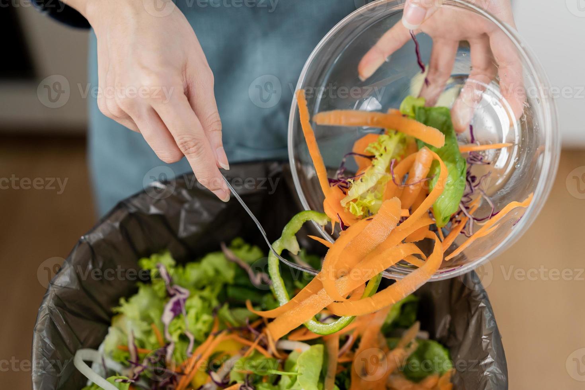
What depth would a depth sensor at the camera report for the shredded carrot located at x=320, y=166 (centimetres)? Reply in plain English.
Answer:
It's about 46.8 cm away.
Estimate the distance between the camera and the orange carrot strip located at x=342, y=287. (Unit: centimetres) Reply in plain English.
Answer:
Maybe 42.3 cm.
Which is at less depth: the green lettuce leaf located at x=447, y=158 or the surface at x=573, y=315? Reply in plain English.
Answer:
Looks like the green lettuce leaf located at x=447, y=158.
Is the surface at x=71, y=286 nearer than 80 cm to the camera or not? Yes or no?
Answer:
yes
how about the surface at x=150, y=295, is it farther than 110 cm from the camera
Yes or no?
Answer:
no
